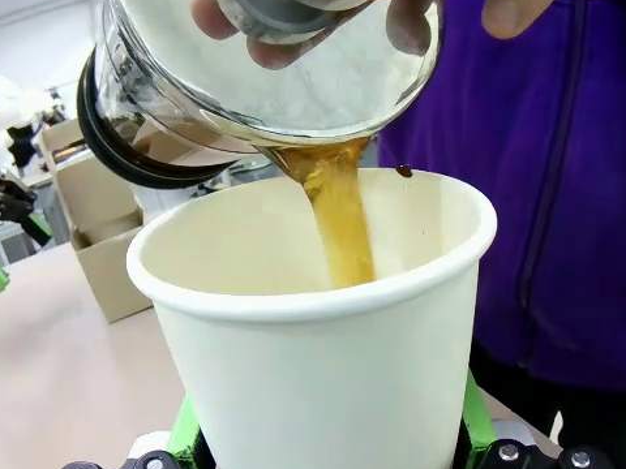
Query: Tell me how far into the scene the point at (132,421) sits, measured from the camera. No need to be exact. Answer in a sentence.
Result: The depth is 33 cm.
Query: What distance is the point at (133,209) from the camera at? No need to be exact. Tell me briefly.
Result: 57 cm, roughly.
Query: I'm trying to tell which is farther from the camera, the point at (407,291) or the point at (488,63). Answer in a sentence.
Result: The point at (488,63) is farther.
Query: depth of the point at (281,384)
No need to be exact. Tell me briefly.
Result: Looks like 7 cm.
Query: Tell me how far into the scene the point at (209,258) sits, measured from the camera. No need to be exact. Tell me briefly.
Result: Looks like 13 cm.
Query: What is the true 3D distance from the point at (407,291) to the point at (209,258)? No need to be exact. Tell me briefly.
Result: 7 cm or so.
Query: What's the z-distance of the point at (326,366) from the camera? No need to be exact. Answer in a sentence.
Result: Its depth is about 7 cm.
Query: Straight-line distance, the point at (133,209) to the point at (132,421)? No need to be exact. Tell me briefly.
Result: About 31 cm, straight-line.
